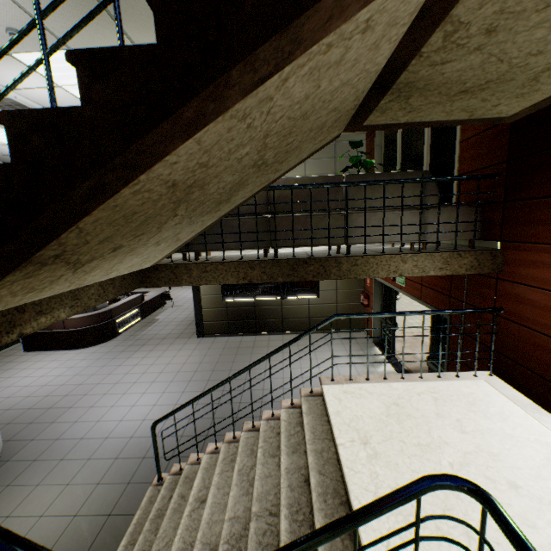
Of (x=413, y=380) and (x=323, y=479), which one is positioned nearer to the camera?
(x=323, y=479)

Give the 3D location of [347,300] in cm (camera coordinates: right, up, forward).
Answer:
(260, -89, 998)

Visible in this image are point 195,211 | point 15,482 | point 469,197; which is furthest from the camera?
point 15,482

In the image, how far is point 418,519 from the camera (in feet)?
4.38

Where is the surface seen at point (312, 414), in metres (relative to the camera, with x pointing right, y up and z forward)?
(0.47, -1.76, 3.49)

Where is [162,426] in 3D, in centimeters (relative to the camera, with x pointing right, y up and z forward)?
(-234, -312, 569)

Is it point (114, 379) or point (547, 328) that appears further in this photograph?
point (114, 379)

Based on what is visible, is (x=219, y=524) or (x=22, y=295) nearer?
(x=22, y=295)

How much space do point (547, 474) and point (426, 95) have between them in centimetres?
348

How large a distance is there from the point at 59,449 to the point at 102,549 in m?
2.53

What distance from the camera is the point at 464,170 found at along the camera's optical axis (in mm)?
4281

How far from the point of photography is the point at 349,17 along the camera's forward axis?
1093 millimetres

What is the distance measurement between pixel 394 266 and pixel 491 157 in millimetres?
1997

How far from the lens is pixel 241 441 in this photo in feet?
12.5

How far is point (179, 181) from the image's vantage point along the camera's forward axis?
1557 millimetres

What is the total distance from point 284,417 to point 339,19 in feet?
12.9

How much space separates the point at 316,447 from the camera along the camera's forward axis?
9.74ft

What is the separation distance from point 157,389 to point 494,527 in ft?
22.7

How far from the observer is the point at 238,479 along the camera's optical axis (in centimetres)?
321

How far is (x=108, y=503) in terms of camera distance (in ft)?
13.5

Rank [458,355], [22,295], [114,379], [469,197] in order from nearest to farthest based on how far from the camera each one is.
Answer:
[22,295]
[458,355]
[469,197]
[114,379]

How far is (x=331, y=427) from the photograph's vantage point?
10.00ft

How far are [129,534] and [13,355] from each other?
950cm
